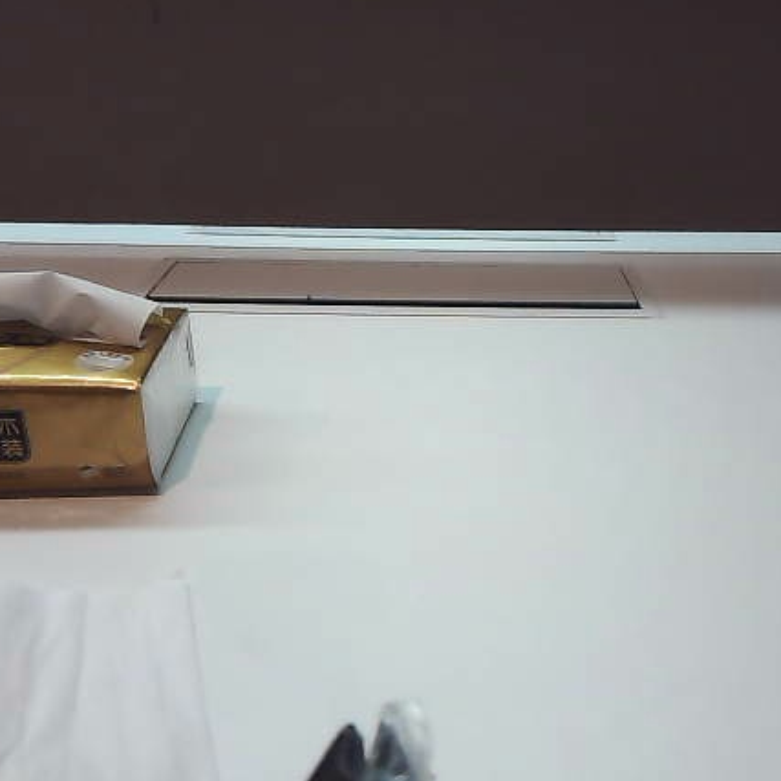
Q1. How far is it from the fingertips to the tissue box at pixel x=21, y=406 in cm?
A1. 34.1

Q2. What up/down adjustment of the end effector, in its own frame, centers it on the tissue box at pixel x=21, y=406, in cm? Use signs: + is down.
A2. 11.3

